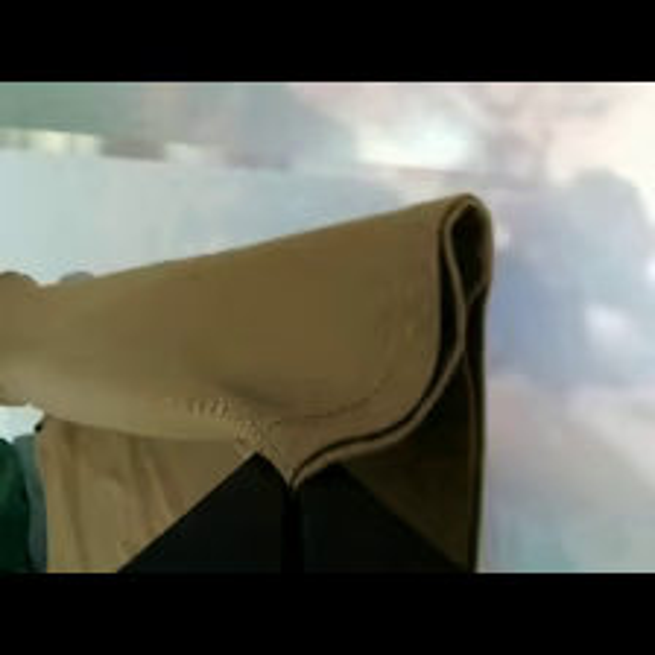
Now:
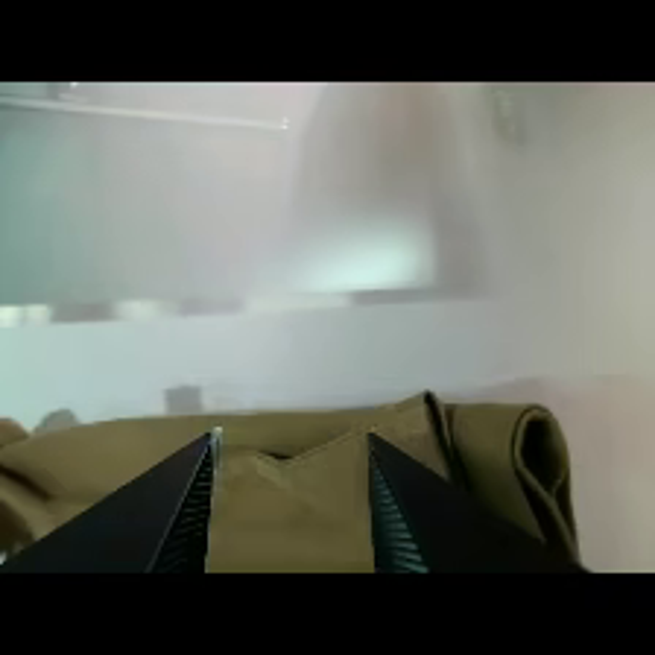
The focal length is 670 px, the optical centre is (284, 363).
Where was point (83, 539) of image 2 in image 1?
on the gripper
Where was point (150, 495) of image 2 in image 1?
on the gripper
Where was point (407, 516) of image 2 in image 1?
on the gripper
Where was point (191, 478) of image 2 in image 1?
on the gripper
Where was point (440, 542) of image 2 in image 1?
on the gripper
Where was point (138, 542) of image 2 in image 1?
on the gripper
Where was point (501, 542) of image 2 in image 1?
on the gripper
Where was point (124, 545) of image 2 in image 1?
on the gripper
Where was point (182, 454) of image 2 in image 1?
on the gripper
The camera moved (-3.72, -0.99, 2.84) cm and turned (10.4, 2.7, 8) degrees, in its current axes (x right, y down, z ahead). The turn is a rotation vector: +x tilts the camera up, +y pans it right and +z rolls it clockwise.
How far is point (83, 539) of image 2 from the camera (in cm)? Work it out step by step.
In image 1: it moves with the camera, so can't triangulate
Estimated depth ≈ 12.9 cm
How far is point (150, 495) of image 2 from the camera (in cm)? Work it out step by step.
In image 1: it moves with the camera, so can't triangulate
Estimated depth ≈ 14.9 cm
